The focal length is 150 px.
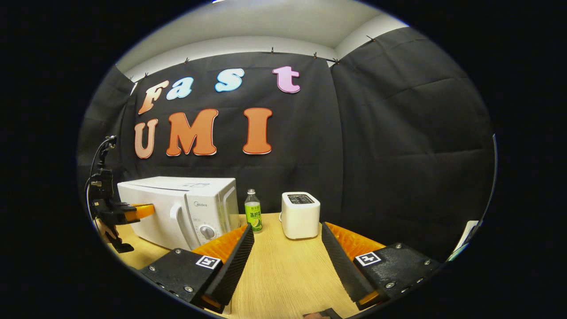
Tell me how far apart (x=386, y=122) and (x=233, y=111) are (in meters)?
0.871

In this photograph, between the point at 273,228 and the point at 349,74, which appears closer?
the point at 273,228

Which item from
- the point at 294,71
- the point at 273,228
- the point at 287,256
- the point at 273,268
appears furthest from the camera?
the point at 294,71

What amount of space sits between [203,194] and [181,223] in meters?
0.112

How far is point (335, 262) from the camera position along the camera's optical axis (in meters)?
0.089

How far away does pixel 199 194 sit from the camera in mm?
277

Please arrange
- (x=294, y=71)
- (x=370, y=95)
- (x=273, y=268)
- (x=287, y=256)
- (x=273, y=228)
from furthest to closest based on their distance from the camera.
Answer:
(x=294, y=71) → (x=370, y=95) → (x=273, y=228) → (x=287, y=256) → (x=273, y=268)

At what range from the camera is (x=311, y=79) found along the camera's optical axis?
86.2 centimetres

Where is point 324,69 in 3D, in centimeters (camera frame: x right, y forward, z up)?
(32.2, 88.5, 86.1)

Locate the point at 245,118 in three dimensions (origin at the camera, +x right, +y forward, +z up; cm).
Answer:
(-22.7, 76.6, 28.8)

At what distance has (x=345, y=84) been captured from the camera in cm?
85.4

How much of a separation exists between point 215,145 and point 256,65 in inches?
27.71

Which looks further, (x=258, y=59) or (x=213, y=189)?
(x=258, y=59)

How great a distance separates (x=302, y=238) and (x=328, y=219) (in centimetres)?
49.8

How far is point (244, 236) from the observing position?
0.392ft

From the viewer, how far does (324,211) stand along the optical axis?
2.810 feet

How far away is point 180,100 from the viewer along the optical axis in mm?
680

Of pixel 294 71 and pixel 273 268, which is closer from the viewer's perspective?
pixel 273 268

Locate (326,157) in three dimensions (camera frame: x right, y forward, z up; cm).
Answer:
(25.9, 85.8, 3.4)

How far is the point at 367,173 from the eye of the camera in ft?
2.355

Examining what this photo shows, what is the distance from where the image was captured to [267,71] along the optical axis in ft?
2.592

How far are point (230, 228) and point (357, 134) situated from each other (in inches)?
34.26

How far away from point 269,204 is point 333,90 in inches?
39.24
